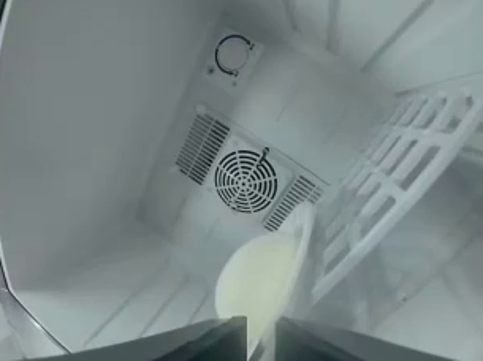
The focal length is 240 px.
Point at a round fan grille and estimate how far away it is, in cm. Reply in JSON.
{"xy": [246, 179], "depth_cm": 28.4}
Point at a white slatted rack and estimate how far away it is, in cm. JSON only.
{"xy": [415, 146], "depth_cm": 12.5}
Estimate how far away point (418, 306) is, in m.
0.233
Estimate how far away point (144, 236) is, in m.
0.348
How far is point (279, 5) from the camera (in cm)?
16.0
